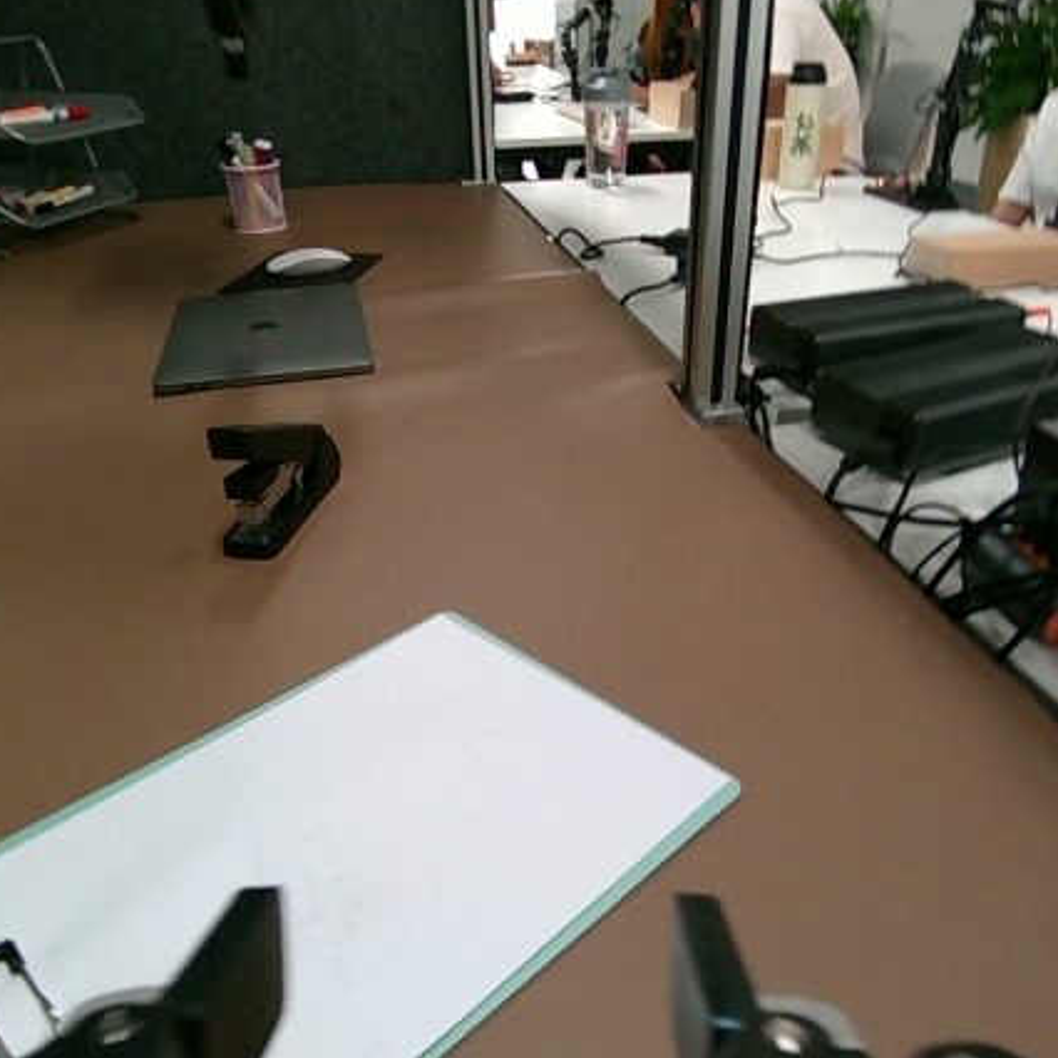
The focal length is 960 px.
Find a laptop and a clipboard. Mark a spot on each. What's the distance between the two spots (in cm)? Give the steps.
Laptop: at (257, 336), depth ≈ 103.6 cm
Clipboard: at (450, 808), depth ≈ 44.6 cm
Difference in the image plane ≈ 46.1 cm
Depth difference = 103.6 − 44.6 = 59.0 cm
Straight-line distance = √(difference in the image plane² + depth difference²) = √(46.1² + 59.0²) = 74.9 cm
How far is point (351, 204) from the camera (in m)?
1.700
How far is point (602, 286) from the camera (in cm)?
120.6
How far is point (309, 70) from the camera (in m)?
1.745
